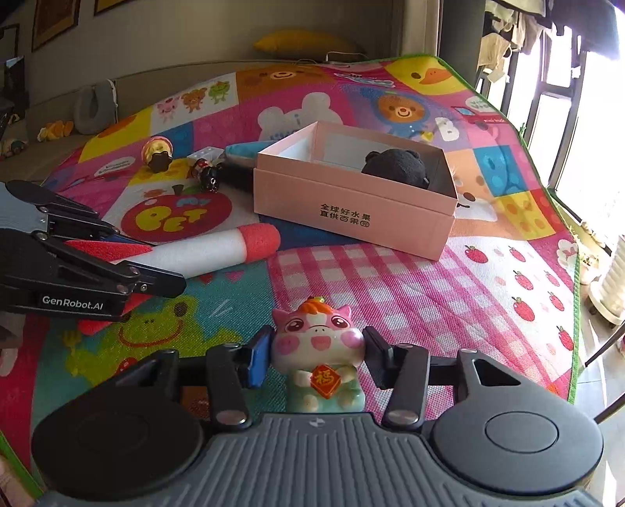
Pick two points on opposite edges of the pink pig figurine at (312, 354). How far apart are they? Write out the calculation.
Actual span ~ 3.9 cm
Edges: (271, 354), (364, 354)
Apparent span = 364 - 271 = 93 px
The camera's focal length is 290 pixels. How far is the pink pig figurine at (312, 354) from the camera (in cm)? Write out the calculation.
Distance = focal length * actual span / apparent span = 290 * 3.9 / 93 = 12.2 cm
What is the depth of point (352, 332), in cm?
12.2
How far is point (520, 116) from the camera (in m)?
2.316
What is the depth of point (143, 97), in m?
1.054
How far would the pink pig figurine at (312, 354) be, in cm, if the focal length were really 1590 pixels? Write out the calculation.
Distance = focal length * actual span / apparent span = 1590 * 3.9 / 93 = 66.7 cm
